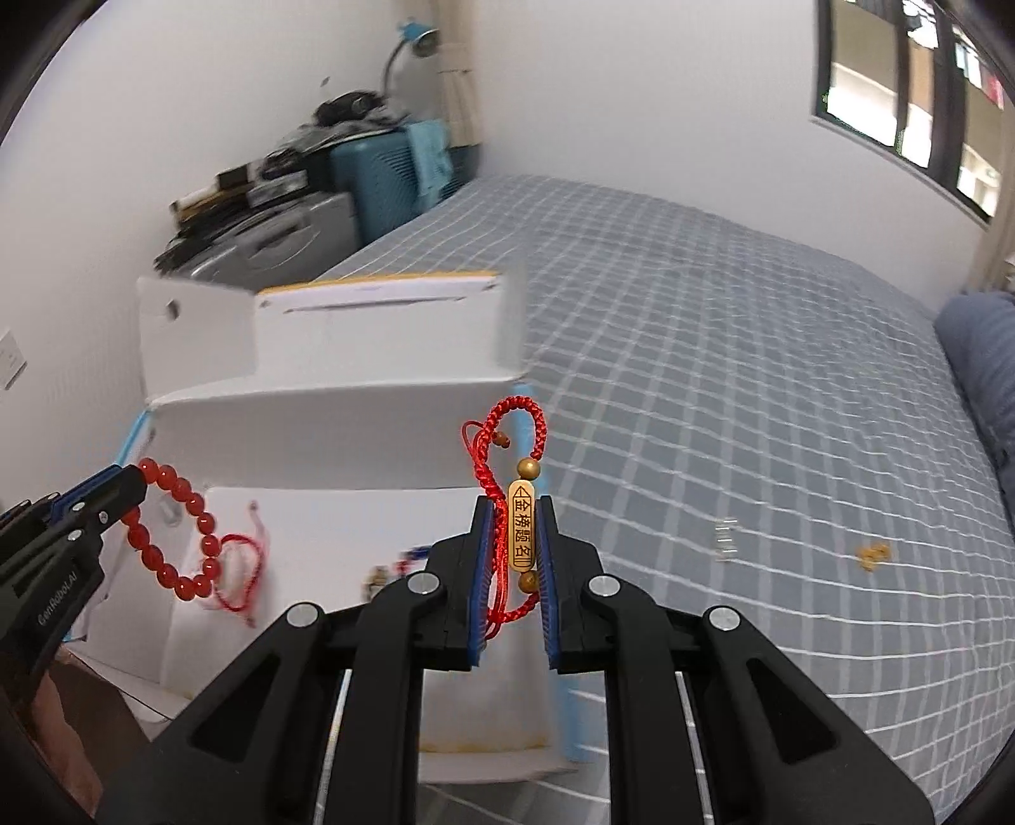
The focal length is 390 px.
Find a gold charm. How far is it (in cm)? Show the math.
Pixel: (519, 494)
Endpoints: (521, 478), (521, 572)
Apparent size = 572 - 478 = 94 px
Actual size ≈ 3.0 cm
Depth = focal length · actual size / apparent size = 390 · 3.0 / 94 = 12.4 cm
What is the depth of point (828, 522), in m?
0.305
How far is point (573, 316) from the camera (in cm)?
57.6
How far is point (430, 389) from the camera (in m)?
0.260
